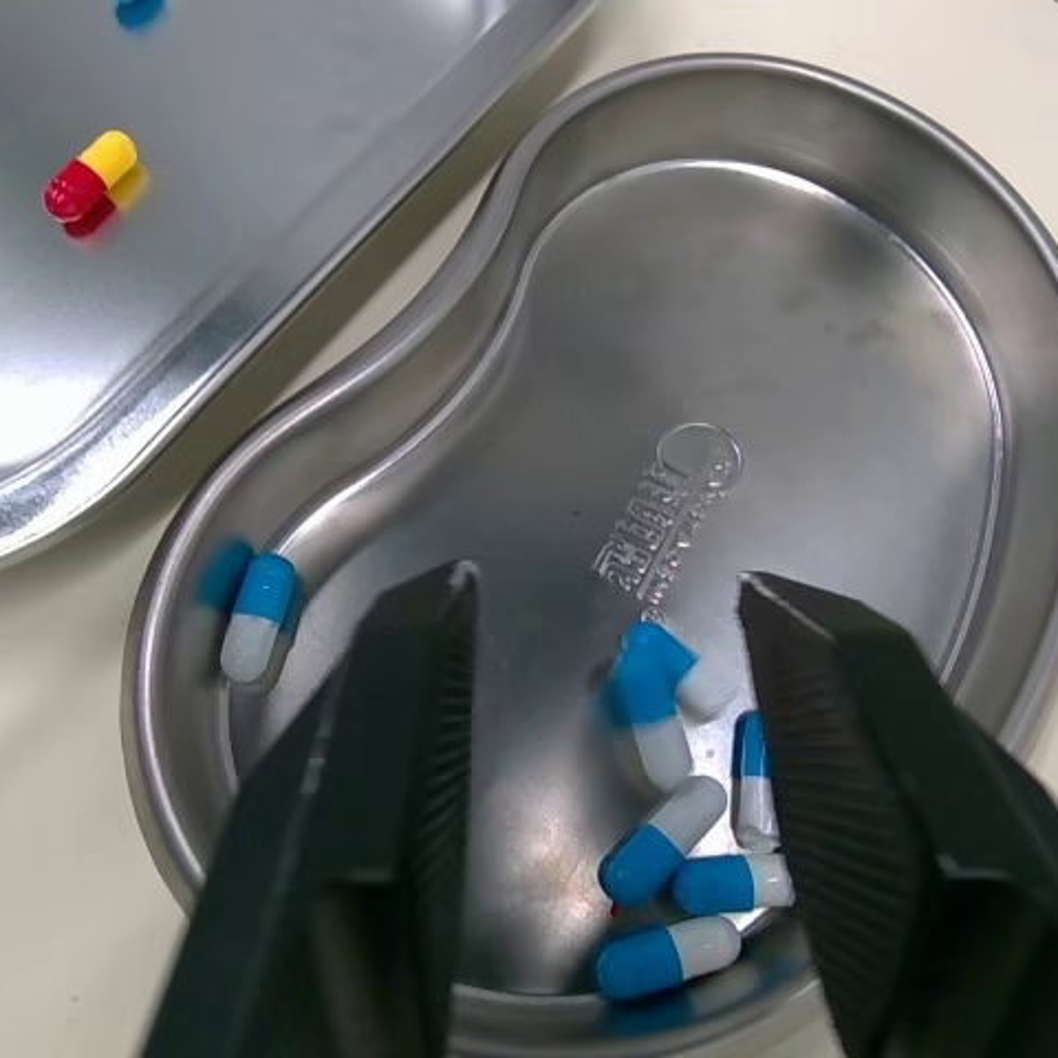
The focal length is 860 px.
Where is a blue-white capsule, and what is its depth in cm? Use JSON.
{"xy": [653, 959], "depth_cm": 11.6}
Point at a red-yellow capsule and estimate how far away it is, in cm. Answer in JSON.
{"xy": [109, 159], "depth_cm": 16.4}
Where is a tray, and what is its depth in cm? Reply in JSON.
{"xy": [746, 325], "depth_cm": 17.3}
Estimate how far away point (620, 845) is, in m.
0.130
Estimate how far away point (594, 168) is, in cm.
17.5
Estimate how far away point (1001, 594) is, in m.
0.148
